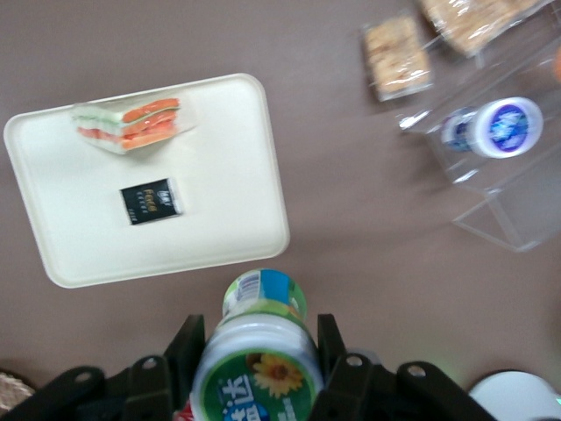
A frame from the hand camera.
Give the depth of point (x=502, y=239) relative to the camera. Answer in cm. 50.7 cm.
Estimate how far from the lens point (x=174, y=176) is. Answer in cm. 49.8 cm.
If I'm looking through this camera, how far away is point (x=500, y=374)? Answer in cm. 54.5 cm.
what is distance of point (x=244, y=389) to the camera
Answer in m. 0.131 m.
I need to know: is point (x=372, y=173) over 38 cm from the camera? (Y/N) Y.
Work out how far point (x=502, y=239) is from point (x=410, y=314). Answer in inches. 7.1 in.
